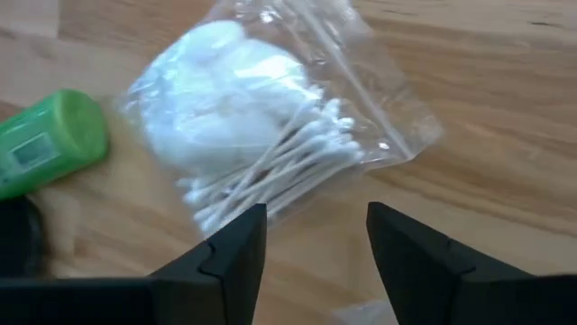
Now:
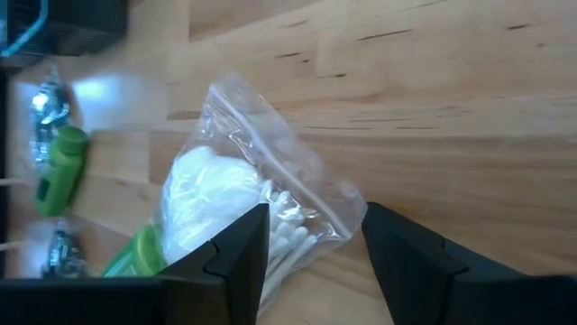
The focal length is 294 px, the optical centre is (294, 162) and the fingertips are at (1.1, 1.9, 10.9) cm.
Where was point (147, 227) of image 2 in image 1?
[64, 93]
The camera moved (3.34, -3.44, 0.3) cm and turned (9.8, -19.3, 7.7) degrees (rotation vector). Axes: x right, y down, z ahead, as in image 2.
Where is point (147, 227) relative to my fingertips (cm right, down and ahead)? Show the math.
Match in image 1: (64, 93)
Lens distortion: small
Corrected for the turn = (64, 93) rotated by (-9.8, 19.3, -7.7) degrees = (194, 172)
Shift in y = 172 − 227 = -55 px
Pixels from centre = 172 − 162 = 10 px
Depth = (focal length × move down − pixels from centre × move ahead) ÷ shift = (294 × (-3.44) − 10 × 0.3) ÷ (-55) = (-1011.36 − 3) ÷ (-55) = -1014.36 ÷ (-55) = 18.4 cm
Right of the camera = (x − centre x) × depth ÷ focal length = (147 − 294) × 18.4 ÷ 294 = -9.2 cm
Down from the camera = (y − centre y) × depth ÷ focal length = (227 − 162) × 18.4 ÷ 294 = 4.1 cm
From the fingertips = (right, down, depth) − fingertips = (-9.2, 4.1, 18.4) − (1.1, 1.9, 10.9) = (-10.3, 2.2, 7.5) cm
Between the fingers? no
